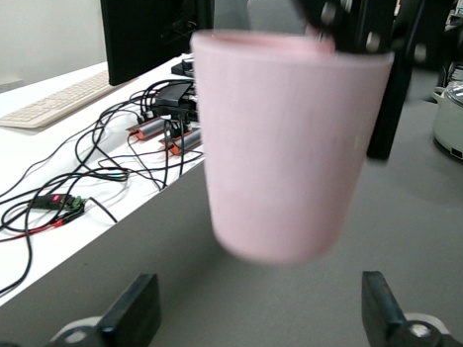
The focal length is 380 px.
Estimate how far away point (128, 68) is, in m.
0.84
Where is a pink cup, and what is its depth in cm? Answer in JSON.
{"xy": [288, 104], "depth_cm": 13.1}
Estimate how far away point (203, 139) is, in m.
0.15
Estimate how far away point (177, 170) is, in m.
0.81
